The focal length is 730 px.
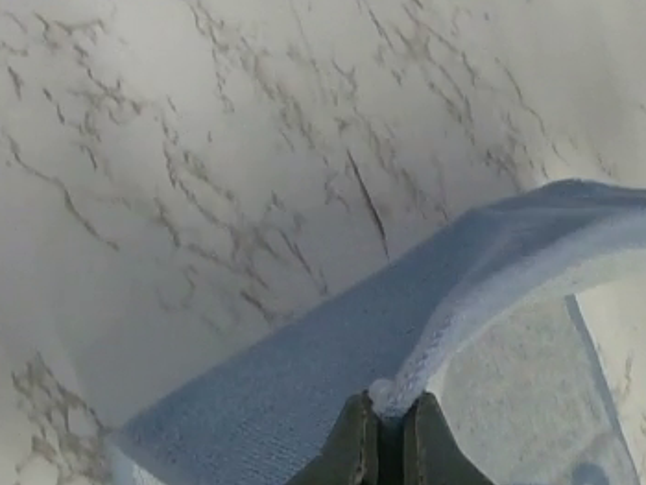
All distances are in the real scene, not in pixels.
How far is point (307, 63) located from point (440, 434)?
0.233 meters

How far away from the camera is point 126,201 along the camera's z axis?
10.69 inches

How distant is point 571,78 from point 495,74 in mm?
60

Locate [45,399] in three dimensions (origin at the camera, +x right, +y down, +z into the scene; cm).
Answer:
(-9.2, 5.3, 24.7)

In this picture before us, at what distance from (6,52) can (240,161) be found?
3.44 inches

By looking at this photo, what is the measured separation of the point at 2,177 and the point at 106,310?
0.054 metres

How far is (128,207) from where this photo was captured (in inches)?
10.70

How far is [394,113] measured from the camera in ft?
1.114

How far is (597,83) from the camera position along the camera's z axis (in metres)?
0.419

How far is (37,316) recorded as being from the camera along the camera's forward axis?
0.822 ft

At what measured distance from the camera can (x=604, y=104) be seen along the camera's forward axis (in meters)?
0.420

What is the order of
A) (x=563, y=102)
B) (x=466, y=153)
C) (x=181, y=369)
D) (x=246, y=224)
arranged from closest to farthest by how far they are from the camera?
(x=181, y=369), (x=246, y=224), (x=466, y=153), (x=563, y=102)

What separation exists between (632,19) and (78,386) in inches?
15.13

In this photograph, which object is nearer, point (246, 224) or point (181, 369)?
point (181, 369)

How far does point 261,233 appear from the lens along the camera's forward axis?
0.296 m

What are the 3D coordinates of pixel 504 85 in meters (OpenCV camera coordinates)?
(0.095, -0.081, 0.379)

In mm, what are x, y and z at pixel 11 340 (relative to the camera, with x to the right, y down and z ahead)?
(-101, 32, 245)

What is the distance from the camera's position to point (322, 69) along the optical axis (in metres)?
0.323

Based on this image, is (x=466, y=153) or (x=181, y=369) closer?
(x=181, y=369)

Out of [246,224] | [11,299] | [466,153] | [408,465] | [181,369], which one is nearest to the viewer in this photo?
[408,465]

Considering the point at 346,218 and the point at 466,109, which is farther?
the point at 466,109

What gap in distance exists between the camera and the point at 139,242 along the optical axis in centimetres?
27.1

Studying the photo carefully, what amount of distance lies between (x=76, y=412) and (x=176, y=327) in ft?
0.149
